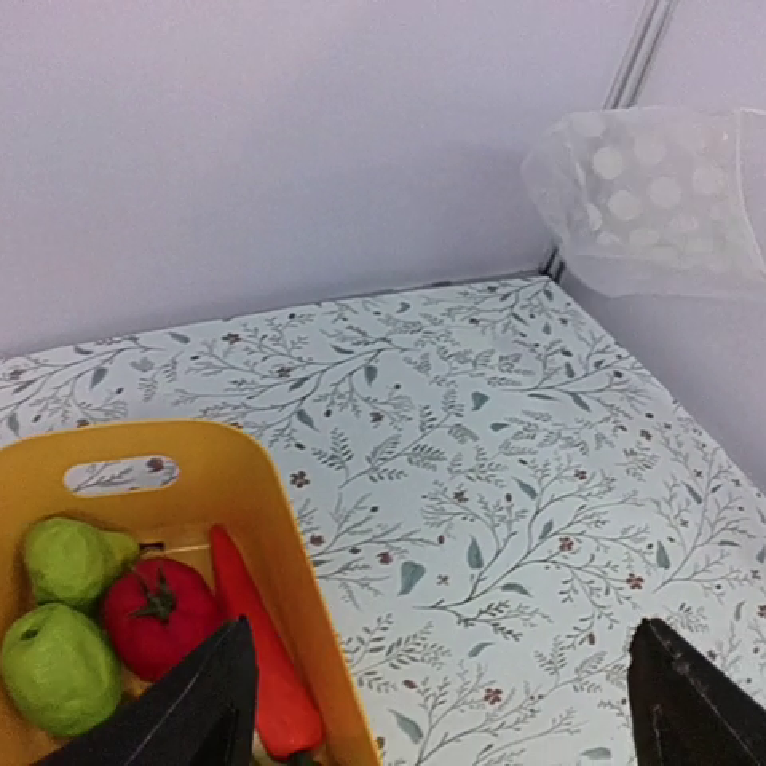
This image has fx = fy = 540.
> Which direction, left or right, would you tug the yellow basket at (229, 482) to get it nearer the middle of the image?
Right
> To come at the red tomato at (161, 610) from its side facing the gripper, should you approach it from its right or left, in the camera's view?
Right
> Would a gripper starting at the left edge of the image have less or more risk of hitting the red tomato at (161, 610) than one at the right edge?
More
